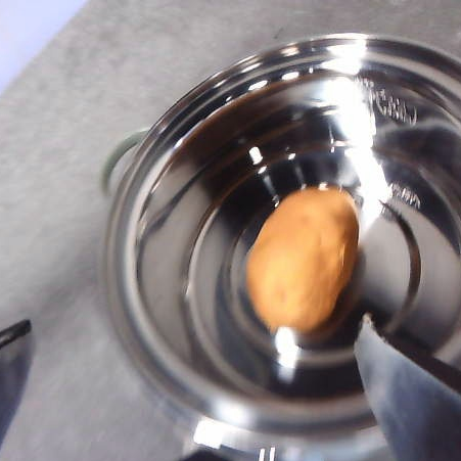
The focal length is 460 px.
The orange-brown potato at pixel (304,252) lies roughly 15cm from the fingertips.
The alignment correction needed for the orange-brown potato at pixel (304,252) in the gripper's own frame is 6cm to the right and 3cm down.
